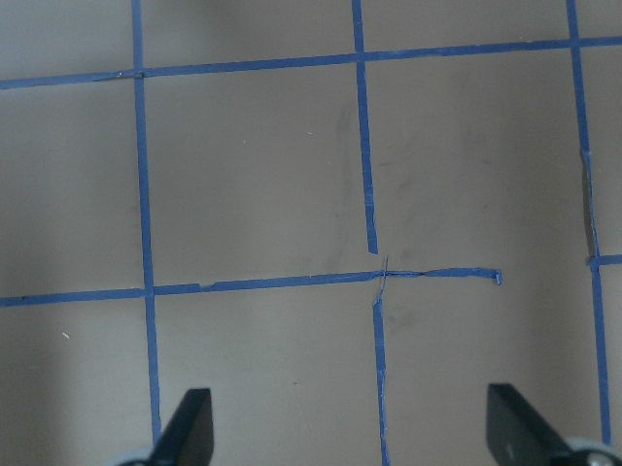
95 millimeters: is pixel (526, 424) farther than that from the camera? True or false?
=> true
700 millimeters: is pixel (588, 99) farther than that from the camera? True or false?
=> false
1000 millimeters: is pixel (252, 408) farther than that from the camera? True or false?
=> false
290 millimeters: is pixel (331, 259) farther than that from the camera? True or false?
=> true
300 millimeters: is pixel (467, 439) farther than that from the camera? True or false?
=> true
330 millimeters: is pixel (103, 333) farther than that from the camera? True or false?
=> true
